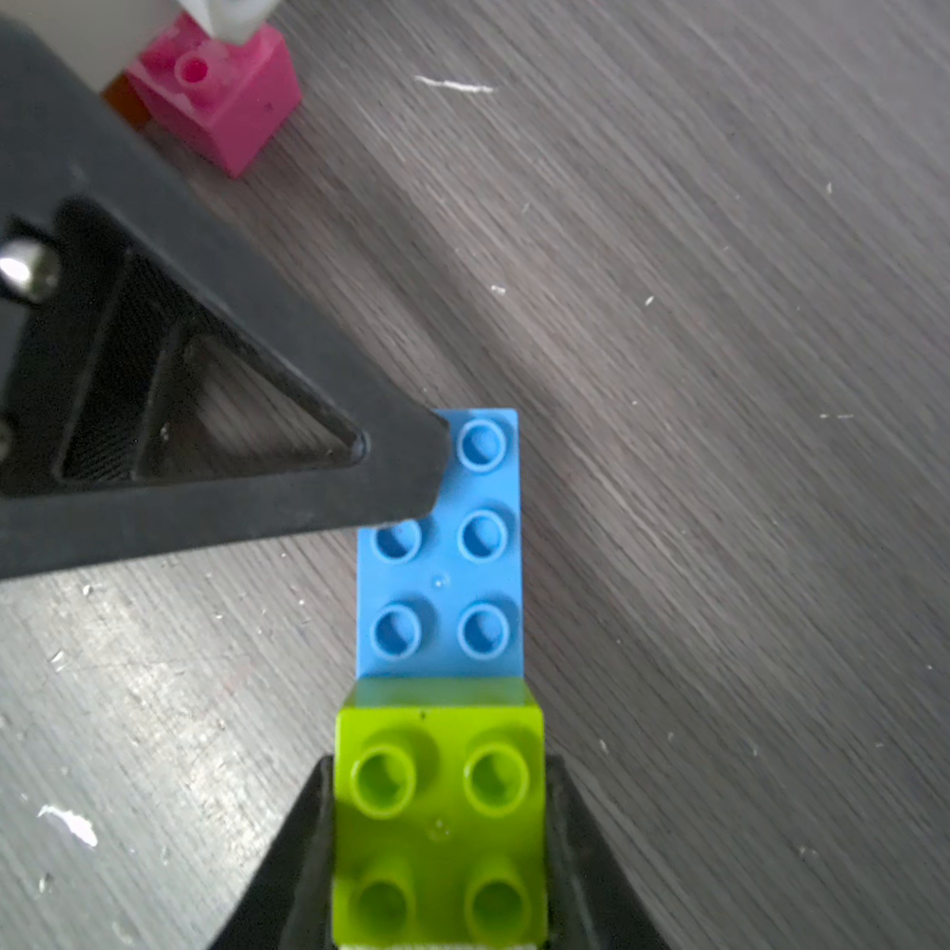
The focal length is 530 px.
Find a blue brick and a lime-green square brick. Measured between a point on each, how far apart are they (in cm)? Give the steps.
Blue brick: pixel (438, 568), depth ≈ 10.0 cm
Lime-green square brick: pixel (438, 743), depth ≈ 8.0 cm
Difference in the image plane ≈ 2.2 cm
Depth difference = 10.0 − 8.0 = 2.0 cm
Straight-line distance = √(difference in the image plane² + depth difference²) = √(2.2² + 2.0²) = 3.0 cm
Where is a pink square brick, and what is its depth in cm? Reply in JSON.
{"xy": [222, 93], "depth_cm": 13.4}
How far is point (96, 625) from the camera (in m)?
0.136
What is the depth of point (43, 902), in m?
0.127
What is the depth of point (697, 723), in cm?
13.2
